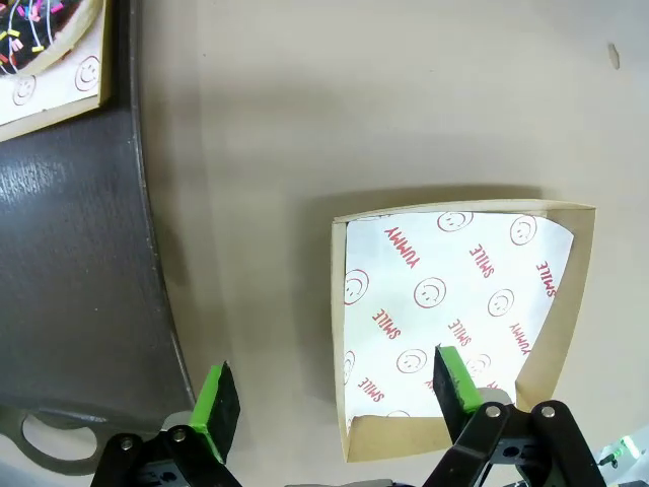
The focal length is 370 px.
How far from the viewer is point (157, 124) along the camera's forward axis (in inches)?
6.02

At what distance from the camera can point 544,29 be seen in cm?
14.3

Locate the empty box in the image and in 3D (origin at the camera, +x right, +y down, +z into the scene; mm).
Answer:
(456, 304), at (72, 31, 189)

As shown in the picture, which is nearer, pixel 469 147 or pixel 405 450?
pixel 469 147

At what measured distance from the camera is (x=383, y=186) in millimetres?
168

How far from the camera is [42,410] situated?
204 mm

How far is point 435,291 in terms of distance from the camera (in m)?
0.19

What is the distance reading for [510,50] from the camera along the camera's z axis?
0.15 meters

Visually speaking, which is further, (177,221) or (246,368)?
(246,368)

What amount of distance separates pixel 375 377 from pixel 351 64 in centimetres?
16.6

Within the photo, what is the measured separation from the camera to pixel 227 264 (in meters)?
0.18

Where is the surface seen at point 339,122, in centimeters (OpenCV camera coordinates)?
(0.7, -5.6, 15.8)

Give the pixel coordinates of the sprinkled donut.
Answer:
[41,25]

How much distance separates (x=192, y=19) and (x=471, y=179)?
0.503ft

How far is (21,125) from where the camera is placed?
13.2 cm

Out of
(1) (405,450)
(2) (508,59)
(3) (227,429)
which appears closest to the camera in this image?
(3) (227,429)

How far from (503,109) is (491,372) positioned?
0.513 ft

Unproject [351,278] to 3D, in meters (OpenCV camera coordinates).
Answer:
(0.014, 0.015, 0.181)

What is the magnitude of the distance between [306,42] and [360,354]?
0.526ft
